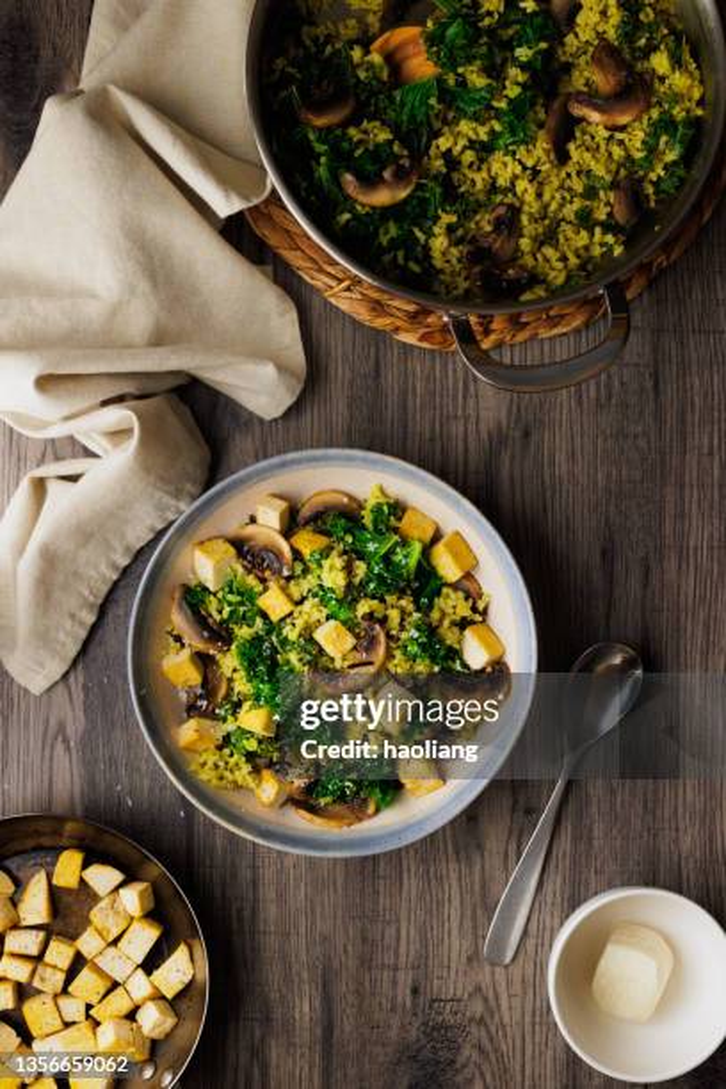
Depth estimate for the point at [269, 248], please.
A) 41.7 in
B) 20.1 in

A)

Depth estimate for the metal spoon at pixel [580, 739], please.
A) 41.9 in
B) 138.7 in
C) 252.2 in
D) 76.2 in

A)

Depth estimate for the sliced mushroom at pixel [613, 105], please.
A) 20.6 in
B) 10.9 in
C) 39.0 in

C)

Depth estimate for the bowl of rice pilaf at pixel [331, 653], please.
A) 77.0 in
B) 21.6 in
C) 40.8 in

C)

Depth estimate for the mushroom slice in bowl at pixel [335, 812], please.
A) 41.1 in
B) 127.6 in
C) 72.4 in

A)

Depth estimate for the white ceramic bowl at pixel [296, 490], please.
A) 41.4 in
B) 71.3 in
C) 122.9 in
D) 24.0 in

A)

